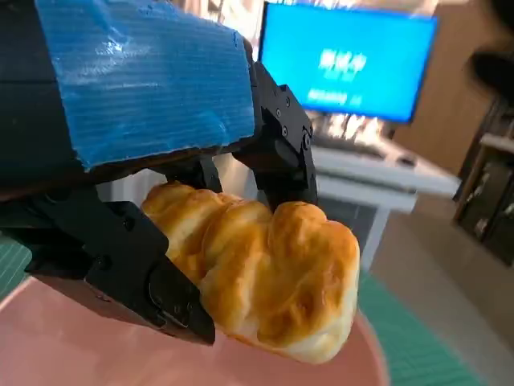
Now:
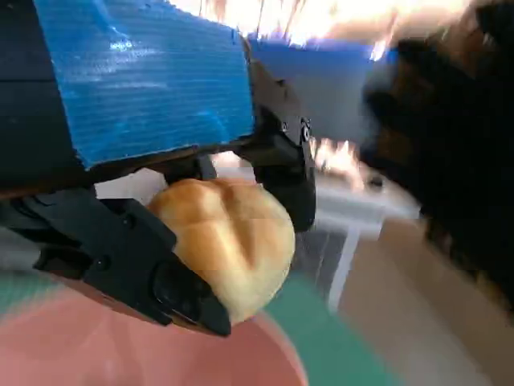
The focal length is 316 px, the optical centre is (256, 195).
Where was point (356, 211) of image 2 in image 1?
[387, 187]
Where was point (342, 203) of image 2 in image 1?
[372, 178]
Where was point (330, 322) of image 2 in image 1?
[369, 290]
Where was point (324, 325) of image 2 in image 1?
[363, 292]
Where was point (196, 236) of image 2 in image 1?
moved
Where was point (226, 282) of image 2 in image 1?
moved
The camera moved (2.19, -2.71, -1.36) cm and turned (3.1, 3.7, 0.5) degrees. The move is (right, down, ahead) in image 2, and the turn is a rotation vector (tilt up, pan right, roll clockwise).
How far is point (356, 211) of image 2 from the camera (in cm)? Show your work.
Same point in image 1: (387, 187)
Lens distortion: small
Without the rotation = (387, 187) rotated by (-3.1, -3.7, -0.5) degrees = (364, 203)
Parallax in x = 364 - 356 = 8 px, too small to triangulate
Depth: about 105.4 cm
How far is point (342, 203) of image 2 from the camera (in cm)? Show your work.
Same point in image 1: (372, 178)
Lens distortion: small
Without the rotation = (372, 178) rotated by (-3.1, -3.7, -0.5) degrees = (349, 194)
Parallax in y = 194 - 203 = -9 px, too small to triangulate
Depth: about 104.9 cm
